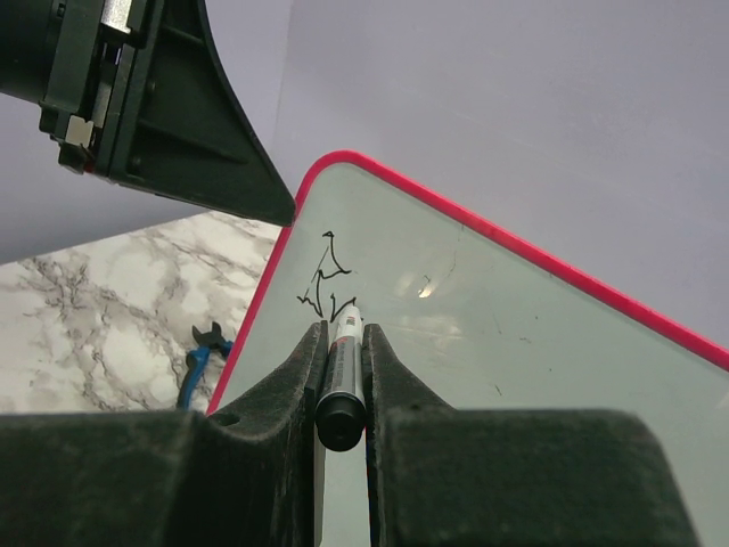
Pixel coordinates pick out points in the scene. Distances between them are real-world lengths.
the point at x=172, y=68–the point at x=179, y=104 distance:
0.013 metres.
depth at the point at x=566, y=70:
0.489 metres.
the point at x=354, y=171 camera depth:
0.213 metres.
